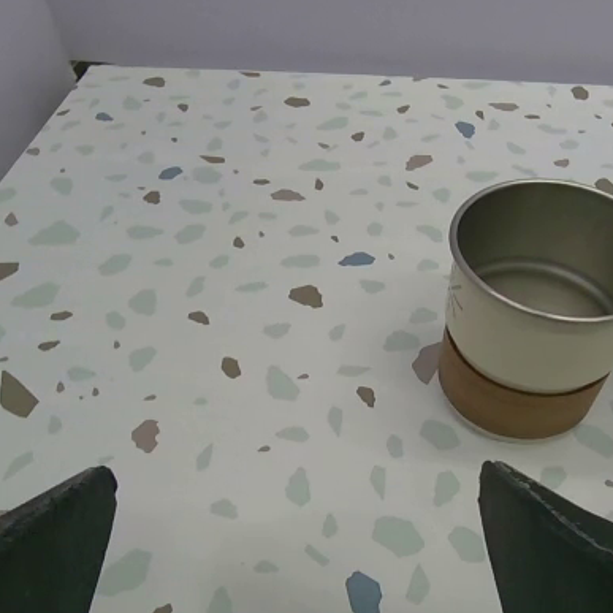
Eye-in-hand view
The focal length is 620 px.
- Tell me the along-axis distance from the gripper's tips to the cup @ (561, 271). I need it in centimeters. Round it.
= 13
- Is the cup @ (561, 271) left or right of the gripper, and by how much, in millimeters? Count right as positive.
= 107
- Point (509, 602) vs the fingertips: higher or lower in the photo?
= lower
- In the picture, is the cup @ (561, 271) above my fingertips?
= yes
